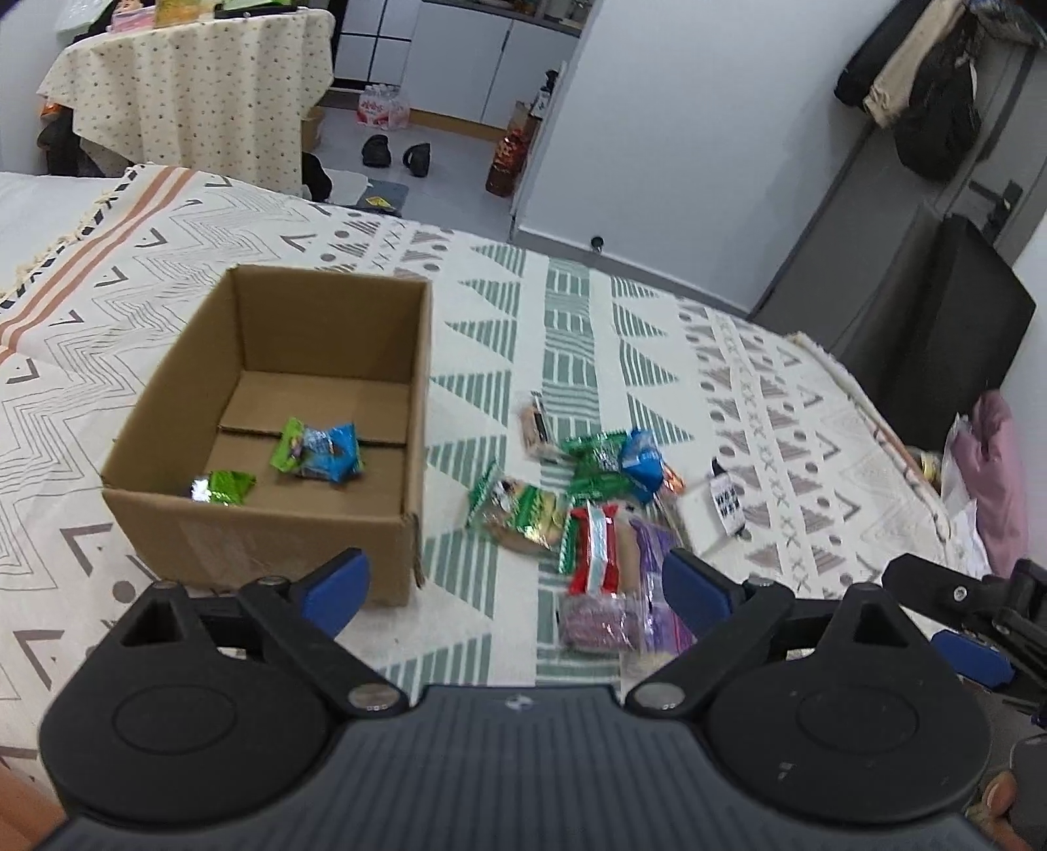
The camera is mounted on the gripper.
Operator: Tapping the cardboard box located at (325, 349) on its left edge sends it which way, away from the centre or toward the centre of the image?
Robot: toward the centre
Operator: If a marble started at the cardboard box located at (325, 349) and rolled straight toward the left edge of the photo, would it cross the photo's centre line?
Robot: no
